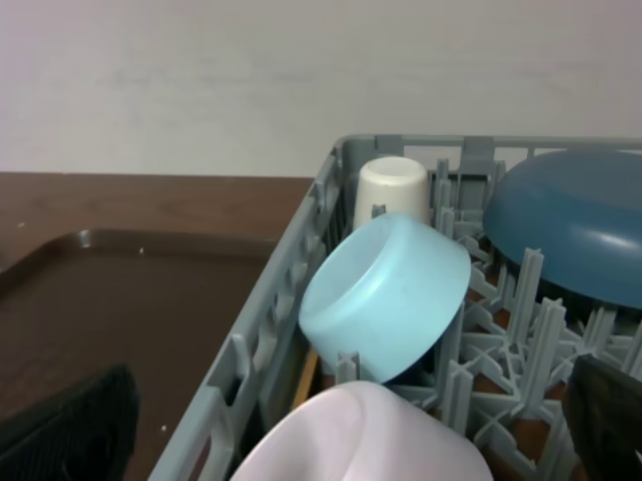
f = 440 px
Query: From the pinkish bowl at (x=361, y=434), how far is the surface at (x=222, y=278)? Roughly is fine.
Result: 295 millimetres
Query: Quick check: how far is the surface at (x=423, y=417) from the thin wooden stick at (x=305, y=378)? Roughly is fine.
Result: 132 millimetres
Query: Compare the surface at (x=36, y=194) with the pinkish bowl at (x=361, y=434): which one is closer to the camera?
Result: The pinkish bowl at (x=361, y=434)
